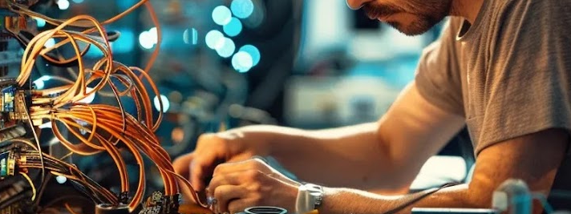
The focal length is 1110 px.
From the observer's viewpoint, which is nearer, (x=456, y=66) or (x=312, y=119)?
(x=456, y=66)

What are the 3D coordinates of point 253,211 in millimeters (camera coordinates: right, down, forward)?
(-57, 187, 1984)

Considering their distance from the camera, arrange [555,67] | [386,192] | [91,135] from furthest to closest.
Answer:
[386,192]
[91,135]
[555,67]

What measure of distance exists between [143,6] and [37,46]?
0.63m

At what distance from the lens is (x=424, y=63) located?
8.26ft

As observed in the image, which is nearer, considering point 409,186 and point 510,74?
point 510,74

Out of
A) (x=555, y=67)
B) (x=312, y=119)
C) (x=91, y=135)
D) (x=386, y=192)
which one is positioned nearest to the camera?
(x=555, y=67)

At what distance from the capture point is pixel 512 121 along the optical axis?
1.80 m

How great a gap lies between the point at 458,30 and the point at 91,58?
778 millimetres

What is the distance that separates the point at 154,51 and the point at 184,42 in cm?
71

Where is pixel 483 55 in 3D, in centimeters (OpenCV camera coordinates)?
(34, -9, 193)

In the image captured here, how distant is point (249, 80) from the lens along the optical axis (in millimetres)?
3195

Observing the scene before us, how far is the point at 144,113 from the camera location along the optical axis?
2.20 m

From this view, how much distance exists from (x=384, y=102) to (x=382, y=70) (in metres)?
0.11

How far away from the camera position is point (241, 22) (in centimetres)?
322

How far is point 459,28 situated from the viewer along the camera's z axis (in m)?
2.33

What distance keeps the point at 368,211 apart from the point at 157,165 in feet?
1.56

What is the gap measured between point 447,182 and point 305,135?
370 mm

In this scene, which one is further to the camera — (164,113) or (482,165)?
(164,113)

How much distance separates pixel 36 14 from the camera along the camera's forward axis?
2.04 metres

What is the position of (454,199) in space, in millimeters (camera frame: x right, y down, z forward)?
(281, 153, 1869)

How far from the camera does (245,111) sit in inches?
124

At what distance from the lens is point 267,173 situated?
2072 mm
